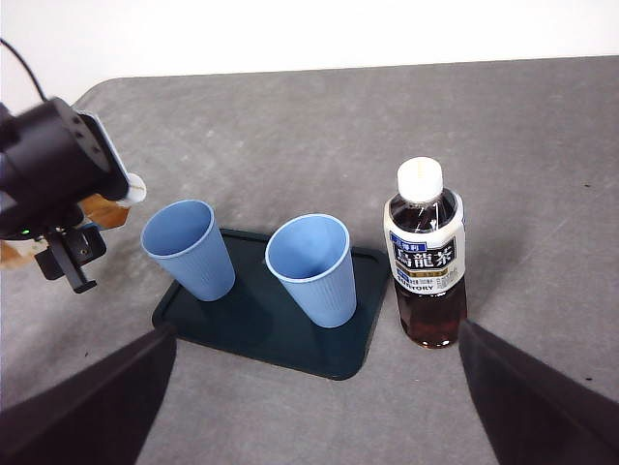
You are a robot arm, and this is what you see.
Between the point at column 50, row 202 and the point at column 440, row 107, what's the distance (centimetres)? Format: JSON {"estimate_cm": 55.3}
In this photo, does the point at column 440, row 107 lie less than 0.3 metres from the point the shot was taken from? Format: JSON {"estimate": false}
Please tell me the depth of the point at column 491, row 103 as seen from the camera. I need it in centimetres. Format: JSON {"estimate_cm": 65.5}
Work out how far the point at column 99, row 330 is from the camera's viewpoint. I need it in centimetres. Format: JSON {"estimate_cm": 54.6}
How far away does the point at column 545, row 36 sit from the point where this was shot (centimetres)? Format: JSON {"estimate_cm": 67.5}
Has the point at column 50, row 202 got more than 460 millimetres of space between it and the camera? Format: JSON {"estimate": false}
